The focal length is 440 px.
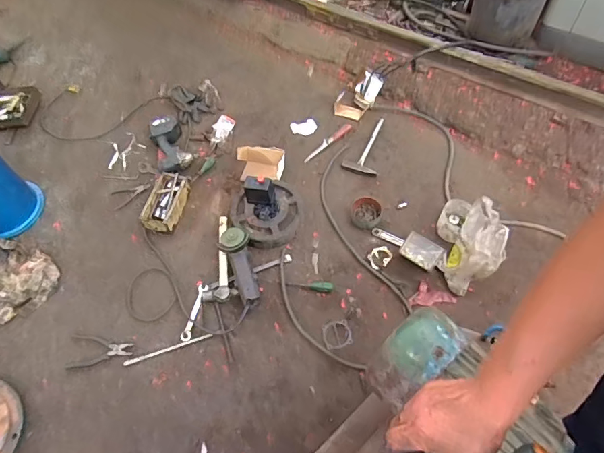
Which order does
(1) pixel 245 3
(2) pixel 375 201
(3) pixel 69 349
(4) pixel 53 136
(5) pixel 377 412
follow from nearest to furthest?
1. (5) pixel 377 412
2. (3) pixel 69 349
3. (2) pixel 375 201
4. (4) pixel 53 136
5. (1) pixel 245 3

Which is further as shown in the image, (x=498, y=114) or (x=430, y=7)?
(x=430, y=7)

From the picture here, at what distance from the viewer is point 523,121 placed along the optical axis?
5.290 ft

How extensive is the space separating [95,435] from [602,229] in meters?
1.275

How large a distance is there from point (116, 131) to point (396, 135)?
116.3 centimetres

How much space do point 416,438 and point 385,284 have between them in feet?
3.125

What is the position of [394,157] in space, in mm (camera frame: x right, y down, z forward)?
(345, -259, 1653)

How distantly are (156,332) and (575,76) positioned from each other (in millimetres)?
1843

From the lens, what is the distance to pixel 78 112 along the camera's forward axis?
197.0cm

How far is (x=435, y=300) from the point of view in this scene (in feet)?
4.415

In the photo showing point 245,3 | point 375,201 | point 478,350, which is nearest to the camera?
point 478,350

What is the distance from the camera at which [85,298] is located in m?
1.393

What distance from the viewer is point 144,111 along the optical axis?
1.915 meters

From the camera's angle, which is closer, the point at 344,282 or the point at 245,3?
the point at 344,282

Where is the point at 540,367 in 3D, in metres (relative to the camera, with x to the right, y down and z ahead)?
(0.221, 0.130, 0.409)

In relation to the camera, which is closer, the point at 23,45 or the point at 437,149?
the point at 437,149

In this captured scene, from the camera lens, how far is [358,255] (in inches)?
57.18

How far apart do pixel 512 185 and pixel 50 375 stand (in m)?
1.615

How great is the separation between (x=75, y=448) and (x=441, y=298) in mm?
1105

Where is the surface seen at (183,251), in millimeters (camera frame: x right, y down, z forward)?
(-402, 84, 1488)

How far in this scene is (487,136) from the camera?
1.652 meters

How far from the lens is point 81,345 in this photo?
4.314 feet

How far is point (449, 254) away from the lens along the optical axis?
137.7cm
